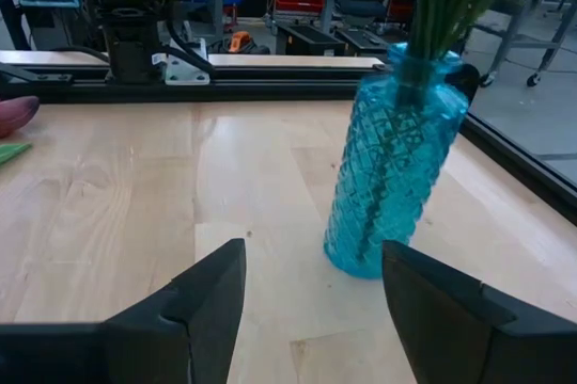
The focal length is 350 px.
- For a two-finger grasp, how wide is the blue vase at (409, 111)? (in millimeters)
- Looks like 49 mm.
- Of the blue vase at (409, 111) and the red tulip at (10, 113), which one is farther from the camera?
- The red tulip is farther.
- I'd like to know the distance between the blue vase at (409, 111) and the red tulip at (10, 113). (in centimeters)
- roughly 33.1 cm
